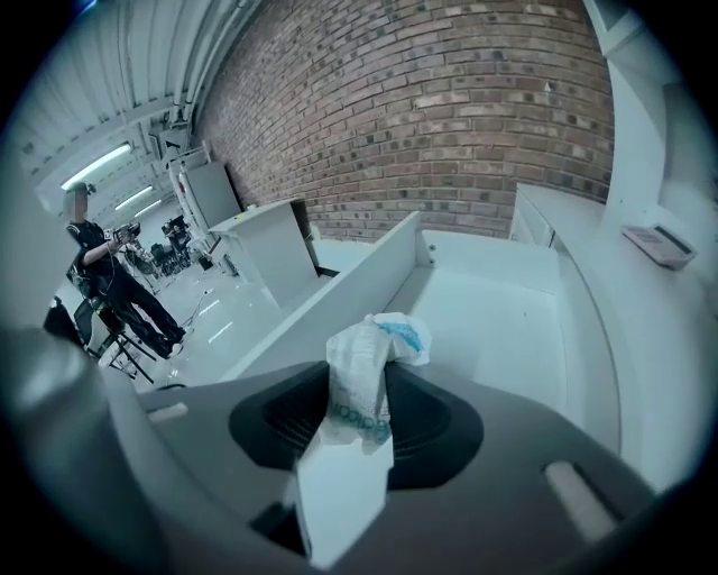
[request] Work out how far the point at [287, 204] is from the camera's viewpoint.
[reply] 46.5 inches
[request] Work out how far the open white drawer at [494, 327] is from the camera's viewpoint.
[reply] 8.4 inches
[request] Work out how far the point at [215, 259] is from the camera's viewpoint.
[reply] 58.5 inches
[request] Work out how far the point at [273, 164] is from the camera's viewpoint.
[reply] 47.5 inches
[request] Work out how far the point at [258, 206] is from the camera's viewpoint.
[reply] 69.2 inches
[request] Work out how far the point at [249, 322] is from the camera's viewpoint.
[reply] 50.4 inches
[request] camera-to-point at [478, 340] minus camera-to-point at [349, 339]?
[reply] 4.0 inches
